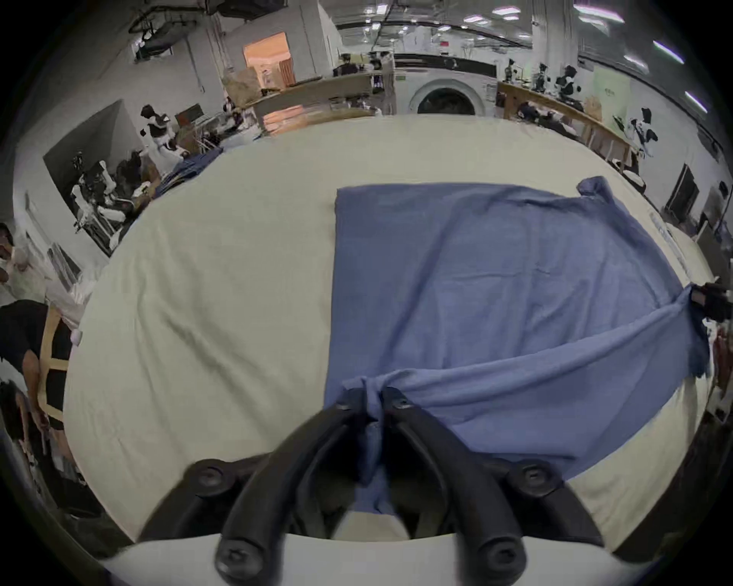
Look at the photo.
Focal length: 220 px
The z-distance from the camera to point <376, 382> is 11.8 cm.
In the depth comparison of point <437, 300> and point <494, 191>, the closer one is point <437, 300>.
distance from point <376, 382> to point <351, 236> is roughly 15.6 cm
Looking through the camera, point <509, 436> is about 9.6 cm away.
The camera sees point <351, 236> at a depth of 22.4 cm.
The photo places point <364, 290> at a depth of 18.9 cm.
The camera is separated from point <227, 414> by 14.0 cm.
